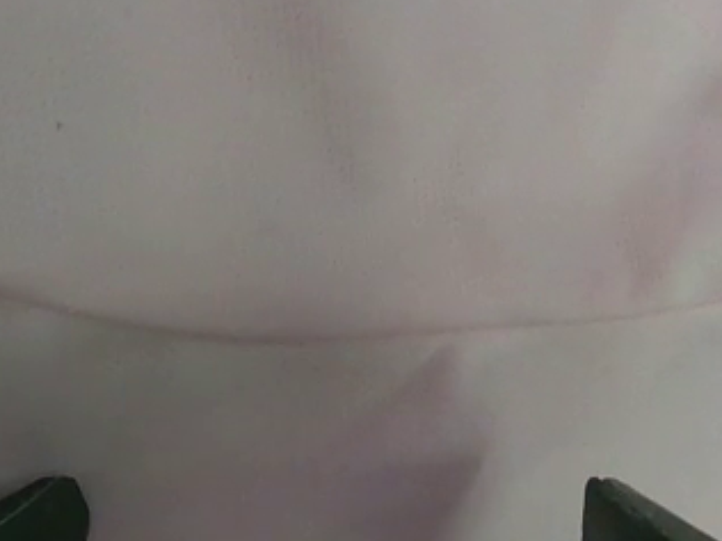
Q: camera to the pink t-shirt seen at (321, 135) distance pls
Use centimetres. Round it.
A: 15 cm
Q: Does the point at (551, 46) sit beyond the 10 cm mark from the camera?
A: yes
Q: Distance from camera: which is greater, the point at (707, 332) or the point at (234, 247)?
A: the point at (707, 332)
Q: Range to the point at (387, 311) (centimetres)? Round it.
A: 17 cm
